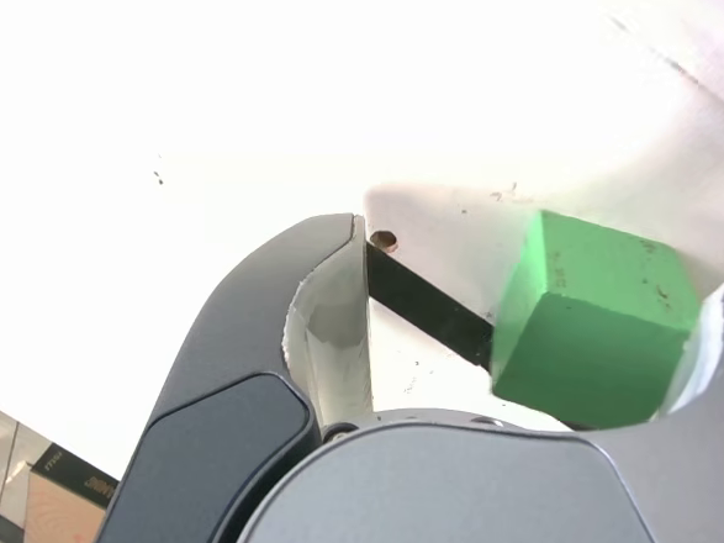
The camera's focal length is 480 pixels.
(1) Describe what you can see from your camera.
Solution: My grey gripper fingers reach in from the bottom of the view over a bright white surface with a few small marks on it. A green block sits by the right-hand finger, and a dark band runs diagonally across the surface between the fingers. In the bottom-left corner there is part of something light orange-brown with a dark edge bearing some lettering.
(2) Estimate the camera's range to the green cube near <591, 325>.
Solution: The green cube near <591, 325> sits about 11.4 cm away.
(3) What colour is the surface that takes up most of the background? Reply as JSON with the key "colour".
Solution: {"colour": "white"}
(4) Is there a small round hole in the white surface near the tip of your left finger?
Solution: Yes, there is a small round hole right by the tip of that finger.
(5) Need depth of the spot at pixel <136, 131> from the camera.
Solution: Around 16.6 cm.
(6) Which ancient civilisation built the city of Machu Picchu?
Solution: The Inca
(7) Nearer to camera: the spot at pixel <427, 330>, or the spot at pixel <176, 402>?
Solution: The spot at pixel <176, 402> is closer.
